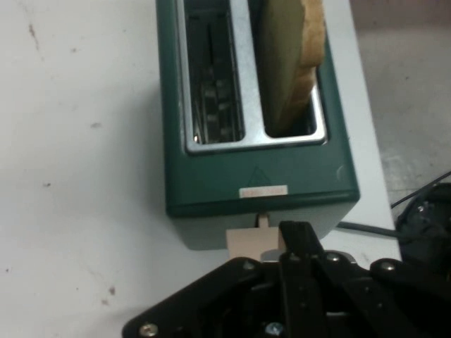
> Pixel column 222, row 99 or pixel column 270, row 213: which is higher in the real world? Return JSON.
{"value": "pixel column 270, row 213"}
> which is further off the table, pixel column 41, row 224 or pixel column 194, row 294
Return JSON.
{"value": "pixel column 194, row 294"}
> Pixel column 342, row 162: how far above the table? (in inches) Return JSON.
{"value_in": 6.5}
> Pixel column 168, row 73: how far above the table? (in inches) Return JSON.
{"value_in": 6.3}
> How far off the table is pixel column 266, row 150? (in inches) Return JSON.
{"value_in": 6.6}
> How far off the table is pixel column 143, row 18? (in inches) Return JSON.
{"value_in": 0.0}
